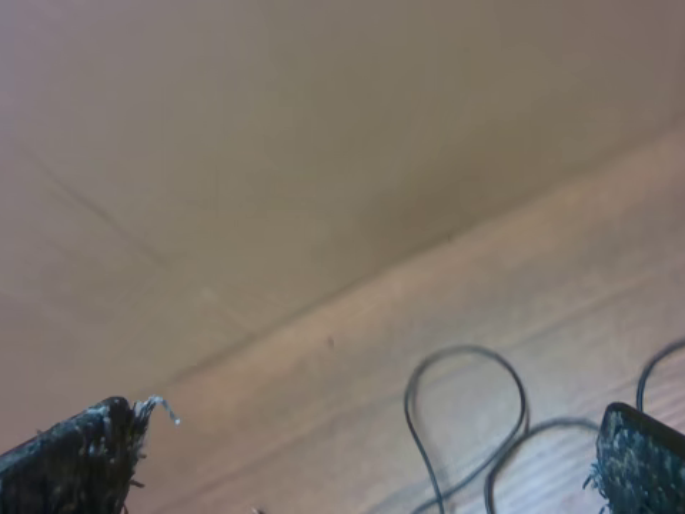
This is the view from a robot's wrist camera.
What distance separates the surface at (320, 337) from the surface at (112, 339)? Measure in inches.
Approx. 10 inches.
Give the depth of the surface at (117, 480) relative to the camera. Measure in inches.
Approx. 4 inches.
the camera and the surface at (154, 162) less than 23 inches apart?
Yep.
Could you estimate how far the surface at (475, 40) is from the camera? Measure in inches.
Approx. 17 inches.
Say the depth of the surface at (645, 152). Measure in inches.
Approx. 21 inches.
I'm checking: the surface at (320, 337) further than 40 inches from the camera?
Nope.
